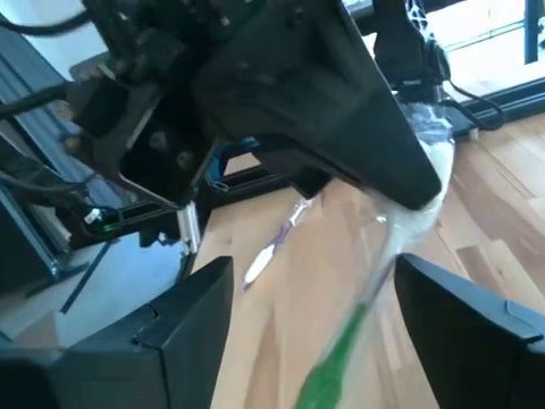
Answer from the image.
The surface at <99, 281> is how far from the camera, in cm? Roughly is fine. 219
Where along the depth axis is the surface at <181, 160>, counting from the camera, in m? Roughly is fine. 0.17
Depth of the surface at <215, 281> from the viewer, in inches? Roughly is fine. 3
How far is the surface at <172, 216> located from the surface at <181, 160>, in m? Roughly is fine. 0.48
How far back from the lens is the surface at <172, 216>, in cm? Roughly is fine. 62
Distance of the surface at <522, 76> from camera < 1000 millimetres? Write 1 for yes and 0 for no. 1
